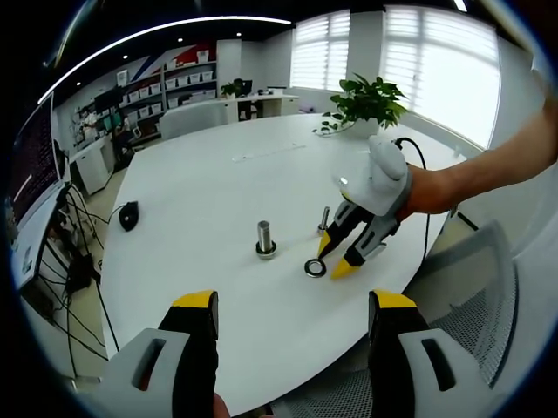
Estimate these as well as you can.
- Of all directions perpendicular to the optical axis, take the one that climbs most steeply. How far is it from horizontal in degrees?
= 51
